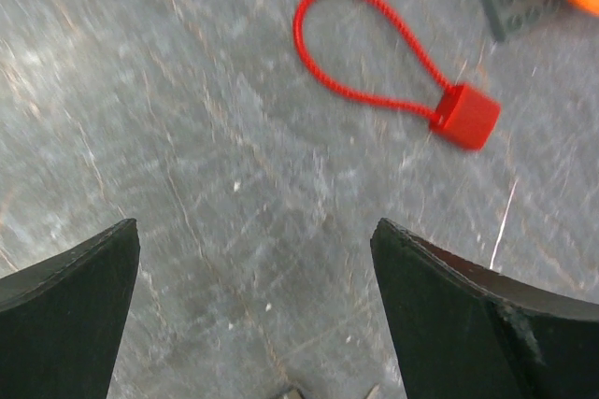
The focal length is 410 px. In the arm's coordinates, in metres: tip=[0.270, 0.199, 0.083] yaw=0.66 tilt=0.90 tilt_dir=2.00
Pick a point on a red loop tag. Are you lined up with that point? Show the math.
Red loop tag: at (466, 113)
Where the gripper would land, going straight down: (218, 207)
Gap right in the picture ~ 0.147 m
Gap up in the picture ~ 0.054 m
Picture right, in the arm's axes = (cos(yaw), sin(yaw)) = (cos(0.66), sin(0.66)) = (0.790, 0.613)
Picture up, in the arm's axes = (-sin(yaw), cos(yaw)) = (-0.613, 0.790)
Move = gap right * picture right + gap up * picture up = 0.147 * (0.790, 0.613) + 0.054 * (-0.613, 0.790) = (0.083, 0.133) m
Goal = tip + move = (0.270, 0.199) + (0.083, 0.133) = (0.353, 0.332) m
Length of the move = sqrt(0.083**2 + 0.133**2) = 0.157 m
Lined up (within 0.02 m)? 0.157 >= 0.02, so no
